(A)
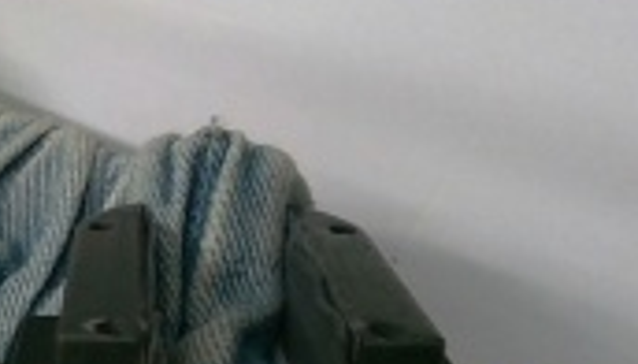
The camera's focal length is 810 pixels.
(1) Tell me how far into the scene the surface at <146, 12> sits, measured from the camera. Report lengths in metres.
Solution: 0.226 metres from the camera.
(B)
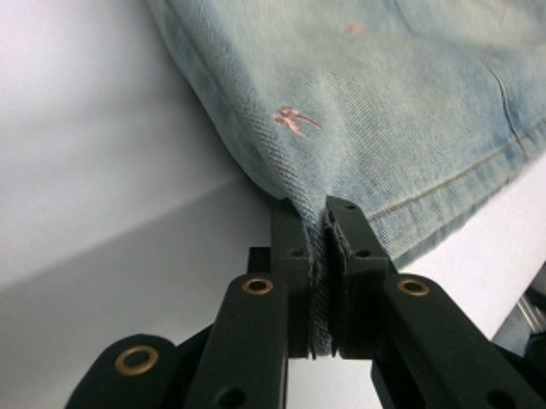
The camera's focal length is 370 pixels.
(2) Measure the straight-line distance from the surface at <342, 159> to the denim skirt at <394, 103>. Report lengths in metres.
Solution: It's about 0.055 metres.
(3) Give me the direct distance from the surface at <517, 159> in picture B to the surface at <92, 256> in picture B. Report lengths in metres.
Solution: Roughly 0.217 metres.
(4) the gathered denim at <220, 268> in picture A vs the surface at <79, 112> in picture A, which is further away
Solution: The surface at <79, 112> in picture A lies farther out.
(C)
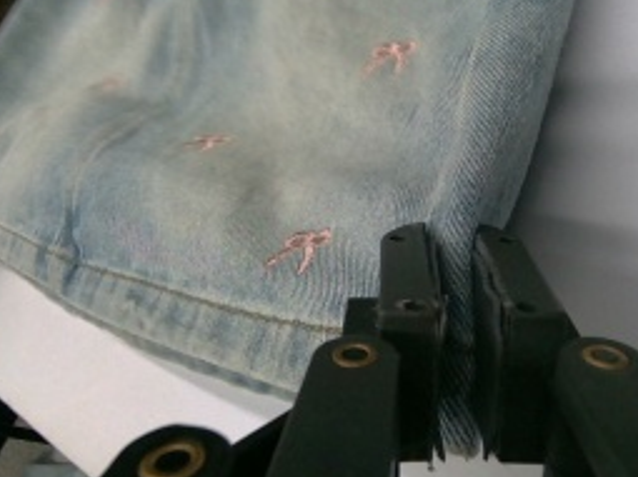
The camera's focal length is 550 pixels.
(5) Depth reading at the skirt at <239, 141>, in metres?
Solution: The depth is 0.208 metres.
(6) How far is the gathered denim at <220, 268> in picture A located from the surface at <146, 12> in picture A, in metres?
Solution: About 0.129 metres apart.
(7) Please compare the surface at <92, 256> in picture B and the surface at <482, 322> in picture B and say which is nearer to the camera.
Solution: The surface at <92, 256> in picture B is nearer.
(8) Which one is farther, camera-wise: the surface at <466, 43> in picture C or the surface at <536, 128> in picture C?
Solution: Farther: the surface at <466, 43> in picture C
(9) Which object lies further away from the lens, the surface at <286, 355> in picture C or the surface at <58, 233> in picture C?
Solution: The more distant is the surface at <58, 233> in picture C.
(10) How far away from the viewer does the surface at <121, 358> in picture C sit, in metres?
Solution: Its depth is about 0.256 metres.
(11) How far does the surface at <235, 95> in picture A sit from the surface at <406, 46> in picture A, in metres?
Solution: Roughly 0.042 metres.
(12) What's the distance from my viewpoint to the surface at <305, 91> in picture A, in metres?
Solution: 0.202 metres, roughly.
